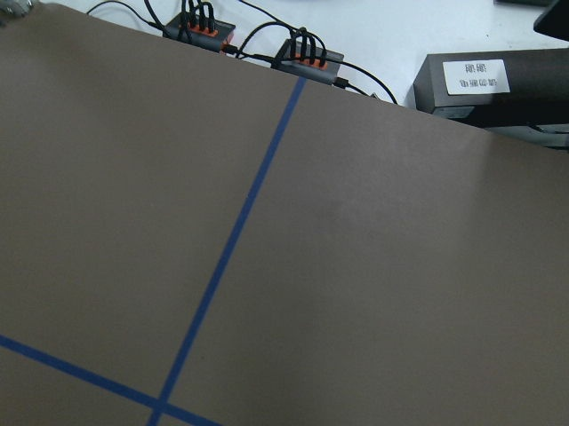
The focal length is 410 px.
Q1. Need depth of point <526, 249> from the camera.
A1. ~0.443 m.

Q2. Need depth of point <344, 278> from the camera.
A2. ~0.438 m.

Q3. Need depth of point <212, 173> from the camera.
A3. ~0.473 m.

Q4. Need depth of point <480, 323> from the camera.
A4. ~0.423 m.

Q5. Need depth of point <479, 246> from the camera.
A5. ~0.444 m.

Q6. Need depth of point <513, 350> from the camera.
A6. ~0.416 m.

